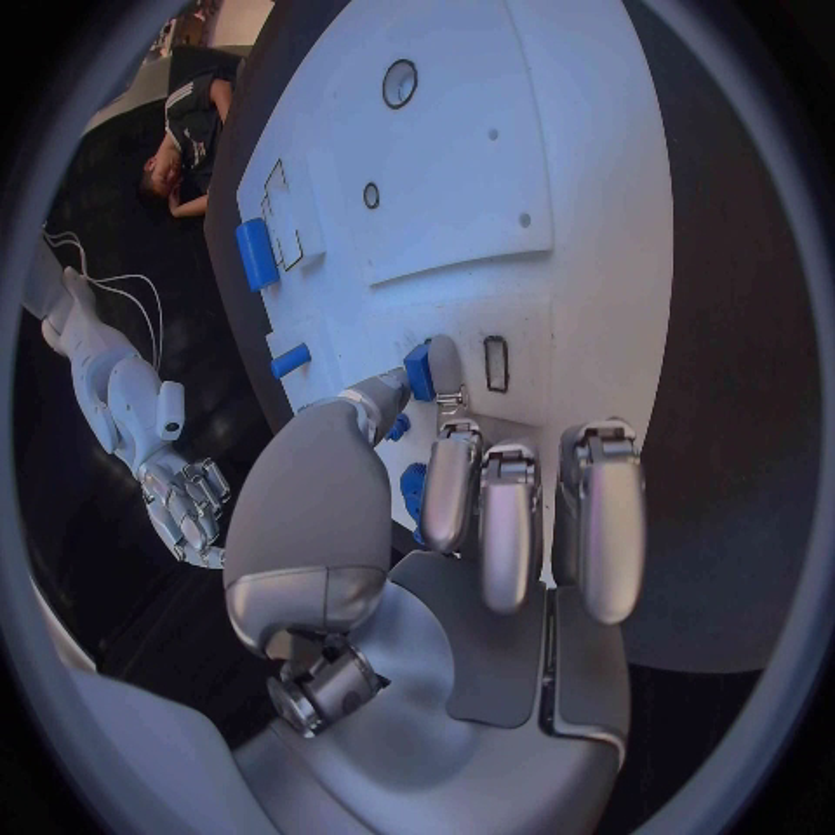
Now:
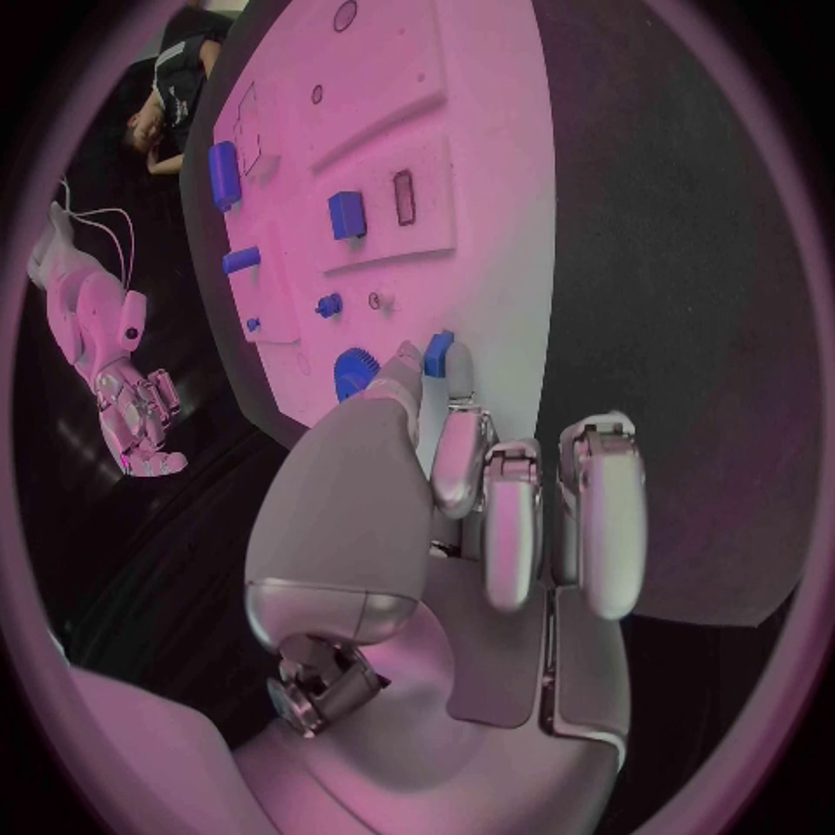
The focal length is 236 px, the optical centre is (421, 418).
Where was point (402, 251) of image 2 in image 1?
[490, 415]
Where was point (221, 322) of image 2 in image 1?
[261, 380]
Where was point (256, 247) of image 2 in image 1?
[304, 345]
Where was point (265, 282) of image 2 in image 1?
[318, 381]
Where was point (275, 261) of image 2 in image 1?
[328, 364]
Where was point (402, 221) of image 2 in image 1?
[492, 386]
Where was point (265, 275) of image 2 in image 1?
[317, 374]
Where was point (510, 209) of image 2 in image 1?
[608, 396]
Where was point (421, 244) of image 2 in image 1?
[513, 415]
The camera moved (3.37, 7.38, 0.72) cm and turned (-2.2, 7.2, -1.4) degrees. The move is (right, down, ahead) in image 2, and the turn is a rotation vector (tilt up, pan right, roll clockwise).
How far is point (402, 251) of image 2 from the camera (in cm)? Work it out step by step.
Same point in image 1: (490, 415)
Lens distortion: too large to triangulate
Depth by eye: about 12.7 cm
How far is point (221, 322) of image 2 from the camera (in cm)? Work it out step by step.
Same point in image 1: (261, 380)
Lens distortion: too large to triangulate
Depth by eye: about 38.1 cm
